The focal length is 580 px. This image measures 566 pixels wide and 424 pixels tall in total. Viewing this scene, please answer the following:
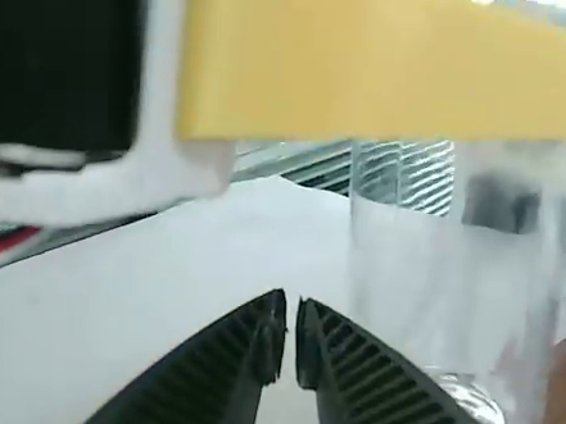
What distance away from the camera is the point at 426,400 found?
9.6cm

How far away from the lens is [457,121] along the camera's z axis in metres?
0.067

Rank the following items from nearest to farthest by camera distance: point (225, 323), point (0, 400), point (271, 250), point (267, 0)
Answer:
point (267, 0)
point (225, 323)
point (0, 400)
point (271, 250)

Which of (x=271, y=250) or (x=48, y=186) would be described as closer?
(x=48, y=186)

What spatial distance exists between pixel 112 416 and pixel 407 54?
0.070m

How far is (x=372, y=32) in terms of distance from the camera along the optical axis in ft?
0.202

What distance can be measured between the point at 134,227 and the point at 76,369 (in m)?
0.299

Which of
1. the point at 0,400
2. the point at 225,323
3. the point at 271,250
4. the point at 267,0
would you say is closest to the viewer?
the point at 267,0

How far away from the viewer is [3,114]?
6.2 centimetres

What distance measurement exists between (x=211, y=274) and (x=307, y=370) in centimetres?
44.3

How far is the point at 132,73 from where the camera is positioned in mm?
63

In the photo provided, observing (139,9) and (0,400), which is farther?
(0,400)

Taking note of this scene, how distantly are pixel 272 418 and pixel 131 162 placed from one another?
1.037ft

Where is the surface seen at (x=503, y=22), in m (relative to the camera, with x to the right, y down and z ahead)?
(0.026, -0.022, 0.067)

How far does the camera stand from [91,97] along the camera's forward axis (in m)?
0.062

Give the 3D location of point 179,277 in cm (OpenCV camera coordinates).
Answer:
(-10.0, 6.3, 56.5)

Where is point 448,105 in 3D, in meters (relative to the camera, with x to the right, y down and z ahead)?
(0.019, -0.012, 0.067)

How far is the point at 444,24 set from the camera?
0.064 m

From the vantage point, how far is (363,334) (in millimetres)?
120

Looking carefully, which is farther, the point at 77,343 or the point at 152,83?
the point at 77,343

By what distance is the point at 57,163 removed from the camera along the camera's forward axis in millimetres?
63

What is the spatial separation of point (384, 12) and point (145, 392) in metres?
0.072
